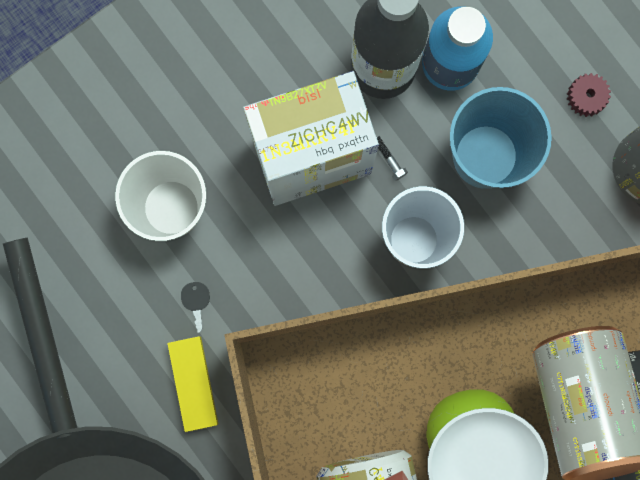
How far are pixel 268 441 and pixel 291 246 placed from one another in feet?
0.571

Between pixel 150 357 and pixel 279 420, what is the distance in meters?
0.128

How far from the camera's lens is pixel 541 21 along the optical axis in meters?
1.224

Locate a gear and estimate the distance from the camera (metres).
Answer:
(593, 89), 1.199 metres

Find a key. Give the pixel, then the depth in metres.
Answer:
[195,300], 1.196 metres

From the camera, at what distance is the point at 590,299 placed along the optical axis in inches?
47.10

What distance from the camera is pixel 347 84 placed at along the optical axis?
1.057 meters

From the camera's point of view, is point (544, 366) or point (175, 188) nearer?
point (544, 366)

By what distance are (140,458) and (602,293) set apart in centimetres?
43.4

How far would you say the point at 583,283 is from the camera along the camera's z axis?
3.930 feet

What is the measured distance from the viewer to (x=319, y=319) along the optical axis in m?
1.077

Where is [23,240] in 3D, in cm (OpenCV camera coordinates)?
(-25.0, 0.0, 113.2)

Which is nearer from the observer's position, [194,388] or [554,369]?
[554,369]

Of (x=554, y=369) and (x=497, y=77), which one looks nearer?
(x=554, y=369)

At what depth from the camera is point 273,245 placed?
120.4 centimetres

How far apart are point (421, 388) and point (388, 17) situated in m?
0.353

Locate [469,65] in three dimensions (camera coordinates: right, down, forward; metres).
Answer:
(0.125, -0.146, 1.126)

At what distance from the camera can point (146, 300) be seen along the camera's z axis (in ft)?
3.932

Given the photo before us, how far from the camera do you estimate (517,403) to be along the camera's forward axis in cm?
118.7
